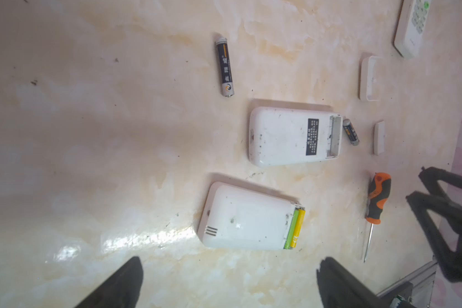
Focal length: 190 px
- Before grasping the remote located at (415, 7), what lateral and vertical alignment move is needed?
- Approximately 27.9 centimeters right and 15.5 centimeters up.
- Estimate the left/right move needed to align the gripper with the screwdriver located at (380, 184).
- Roughly 24.1 centimeters right.
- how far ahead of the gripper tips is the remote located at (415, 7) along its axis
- 27.6 centimeters in the pointing direction.
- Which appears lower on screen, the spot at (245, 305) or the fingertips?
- In the image, the spot at (245, 305) appears lower than the fingertips.
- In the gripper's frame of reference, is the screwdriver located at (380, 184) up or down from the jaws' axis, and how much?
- Go 7.4 centimeters down.
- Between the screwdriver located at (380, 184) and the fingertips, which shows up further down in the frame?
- The fingertips are further down in the frame.
